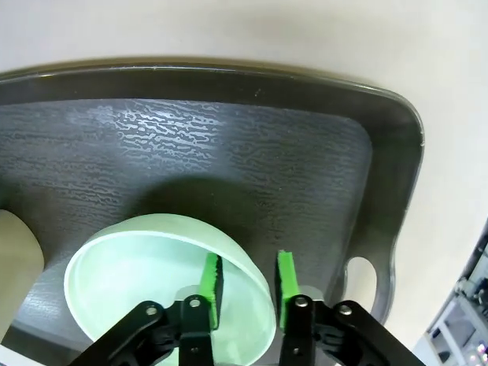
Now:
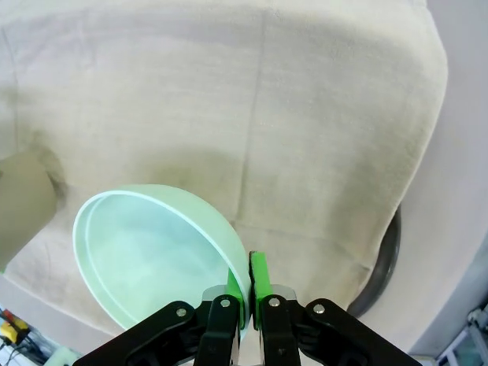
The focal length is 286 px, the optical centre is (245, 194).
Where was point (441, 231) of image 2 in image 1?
[432, 256]
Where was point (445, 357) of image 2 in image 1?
[438, 329]
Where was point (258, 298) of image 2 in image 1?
on the gripper
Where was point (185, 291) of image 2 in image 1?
hidden
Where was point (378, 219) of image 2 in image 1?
[373, 265]
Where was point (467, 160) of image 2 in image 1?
[456, 190]
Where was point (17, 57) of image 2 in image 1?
out of view
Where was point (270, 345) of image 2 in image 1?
on the gripper
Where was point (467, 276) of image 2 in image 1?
hidden
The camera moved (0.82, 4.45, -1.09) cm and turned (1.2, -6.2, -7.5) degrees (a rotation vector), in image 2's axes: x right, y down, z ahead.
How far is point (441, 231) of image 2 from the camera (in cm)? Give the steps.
In image 1: (432, 256)
Lens distortion: too large to triangulate
Depth ≈ 18.2 cm
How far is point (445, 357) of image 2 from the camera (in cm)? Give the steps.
In image 1: (438, 329)
Lens distortion: too large to triangulate
Depth ≈ 141.3 cm
